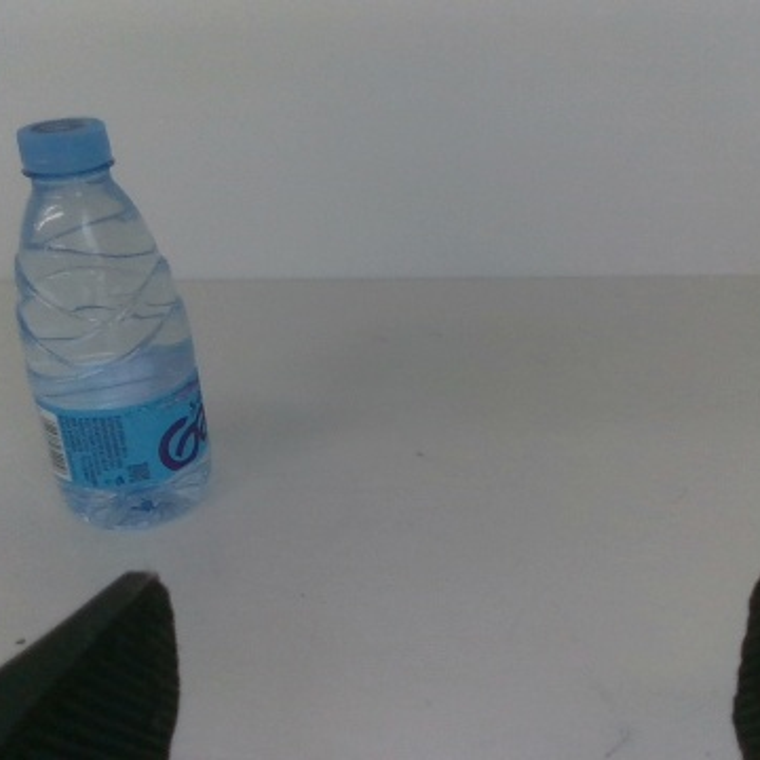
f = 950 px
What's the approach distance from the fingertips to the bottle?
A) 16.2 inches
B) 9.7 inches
B) 9.7 inches
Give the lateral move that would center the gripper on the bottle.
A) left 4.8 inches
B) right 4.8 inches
A) left 4.8 inches
